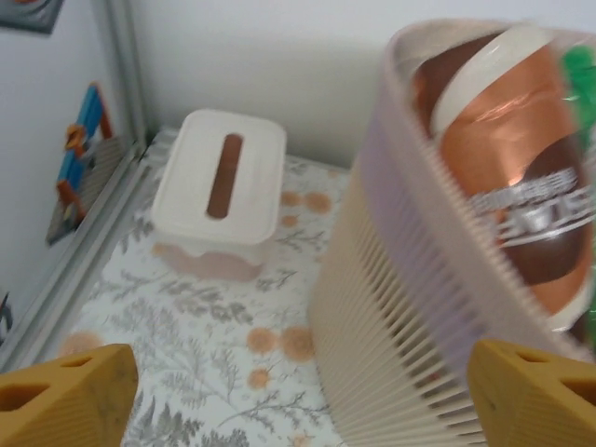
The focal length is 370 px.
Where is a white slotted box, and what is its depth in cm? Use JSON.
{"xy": [219, 182], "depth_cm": 40.1}
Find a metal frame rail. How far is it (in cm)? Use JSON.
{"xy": [84, 233], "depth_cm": 47.0}
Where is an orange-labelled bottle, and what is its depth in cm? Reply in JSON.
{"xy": [507, 177], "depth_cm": 12.8}
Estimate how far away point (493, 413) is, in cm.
8.2
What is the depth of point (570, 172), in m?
0.12
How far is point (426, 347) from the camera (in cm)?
17.3
